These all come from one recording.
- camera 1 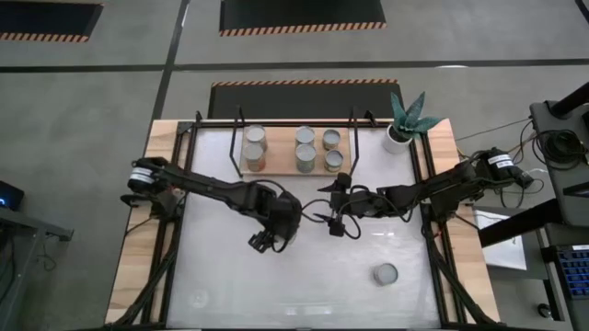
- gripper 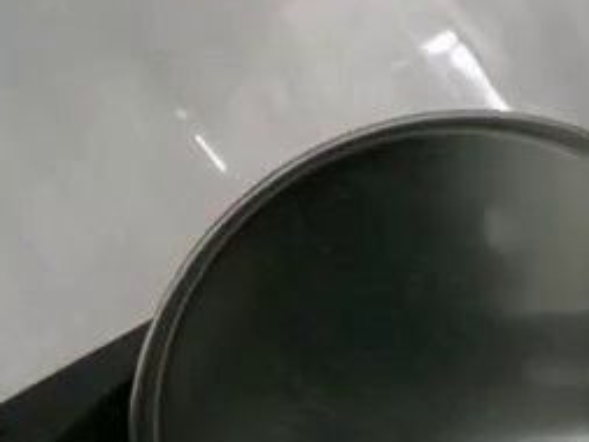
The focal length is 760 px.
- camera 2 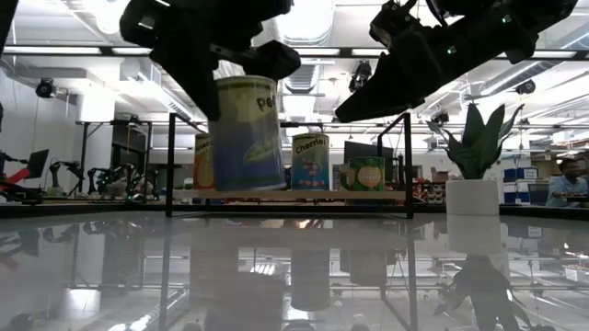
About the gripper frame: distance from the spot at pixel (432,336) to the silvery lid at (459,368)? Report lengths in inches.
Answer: 0.2 inches
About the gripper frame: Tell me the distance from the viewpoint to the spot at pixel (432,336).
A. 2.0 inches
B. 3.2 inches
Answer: B
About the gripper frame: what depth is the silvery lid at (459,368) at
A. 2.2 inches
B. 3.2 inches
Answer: B
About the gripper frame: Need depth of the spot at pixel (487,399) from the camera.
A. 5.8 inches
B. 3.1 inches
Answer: B
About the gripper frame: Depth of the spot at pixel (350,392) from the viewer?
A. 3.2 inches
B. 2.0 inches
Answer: A
